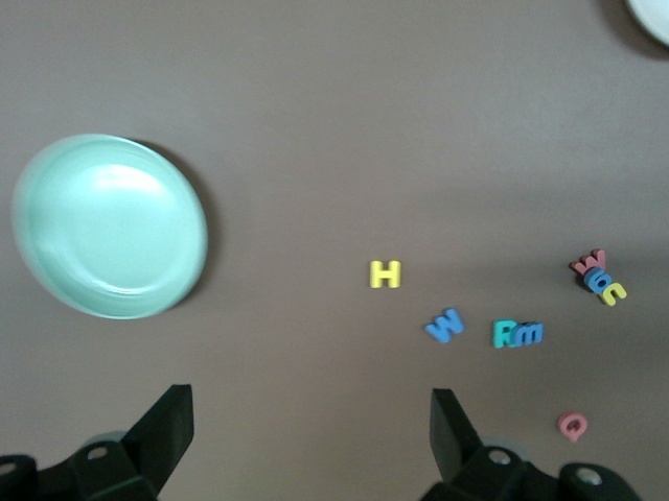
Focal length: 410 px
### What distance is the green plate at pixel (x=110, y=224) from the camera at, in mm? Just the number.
448

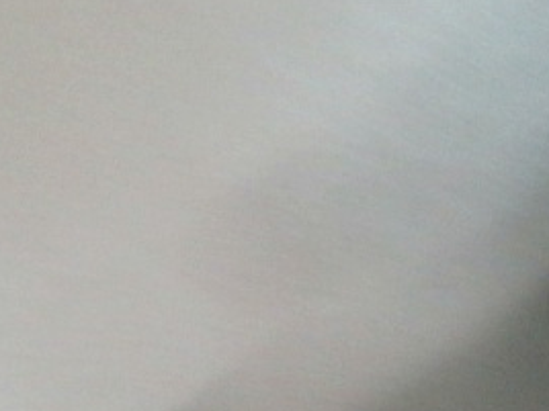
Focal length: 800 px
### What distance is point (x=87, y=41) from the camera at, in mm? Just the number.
202

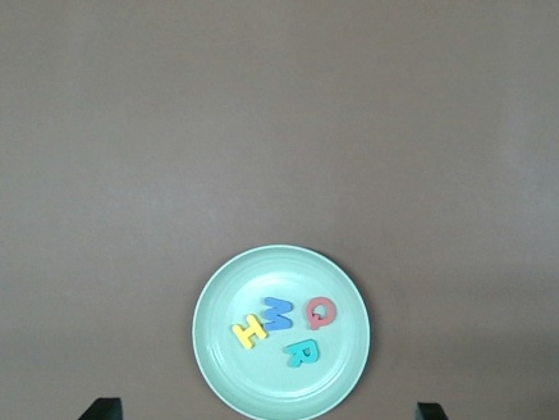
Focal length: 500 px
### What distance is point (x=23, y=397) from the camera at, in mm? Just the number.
608

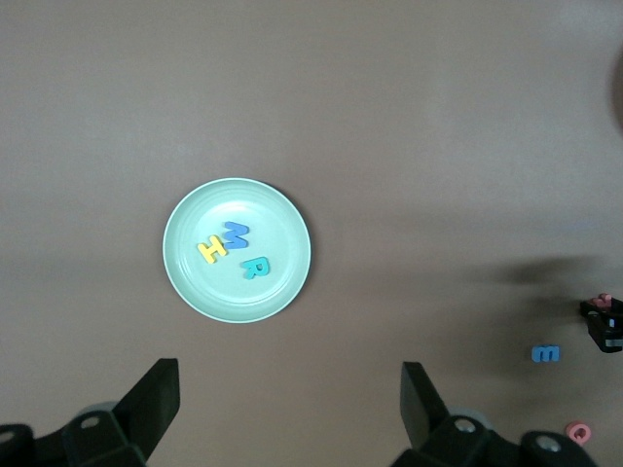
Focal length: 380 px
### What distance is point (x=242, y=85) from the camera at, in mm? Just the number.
501

